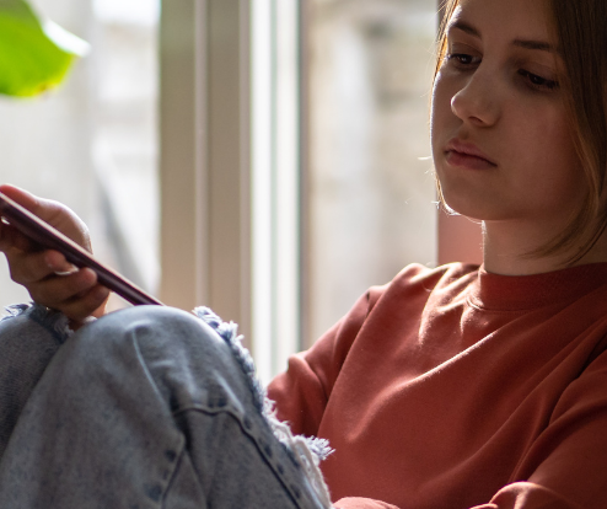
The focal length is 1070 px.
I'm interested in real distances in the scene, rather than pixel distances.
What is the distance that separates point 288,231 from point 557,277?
0.80 metres

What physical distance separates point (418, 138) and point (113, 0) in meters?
0.78

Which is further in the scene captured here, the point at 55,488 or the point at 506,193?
the point at 506,193

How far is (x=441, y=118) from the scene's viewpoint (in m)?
1.04

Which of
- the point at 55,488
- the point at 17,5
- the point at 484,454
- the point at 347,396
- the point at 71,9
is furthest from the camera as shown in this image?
the point at 71,9

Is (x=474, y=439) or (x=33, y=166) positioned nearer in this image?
(x=474, y=439)

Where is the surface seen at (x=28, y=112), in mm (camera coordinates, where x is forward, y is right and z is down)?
(2298, -575, -296)

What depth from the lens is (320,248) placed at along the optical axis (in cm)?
173

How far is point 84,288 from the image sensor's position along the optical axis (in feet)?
3.09

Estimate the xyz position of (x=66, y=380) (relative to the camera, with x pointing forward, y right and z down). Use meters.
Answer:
(0.76, -0.17, 0.09)

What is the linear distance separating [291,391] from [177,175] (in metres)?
0.69

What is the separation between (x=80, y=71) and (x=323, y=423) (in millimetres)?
1262

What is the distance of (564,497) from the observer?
76 cm

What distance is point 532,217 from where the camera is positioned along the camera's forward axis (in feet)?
3.28

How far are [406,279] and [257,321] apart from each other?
0.56m

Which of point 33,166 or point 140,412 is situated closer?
point 140,412

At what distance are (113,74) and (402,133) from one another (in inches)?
28.0

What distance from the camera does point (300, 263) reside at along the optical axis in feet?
5.73

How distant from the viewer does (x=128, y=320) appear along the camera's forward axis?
0.78 m

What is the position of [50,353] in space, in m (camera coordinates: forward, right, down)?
(0.87, -0.20, 0.08)

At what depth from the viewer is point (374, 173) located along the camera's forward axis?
1639 millimetres

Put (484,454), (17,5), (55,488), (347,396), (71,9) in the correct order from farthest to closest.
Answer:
(71,9)
(17,5)
(347,396)
(484,454)
(55,488)

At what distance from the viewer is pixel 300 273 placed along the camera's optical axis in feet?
5.73
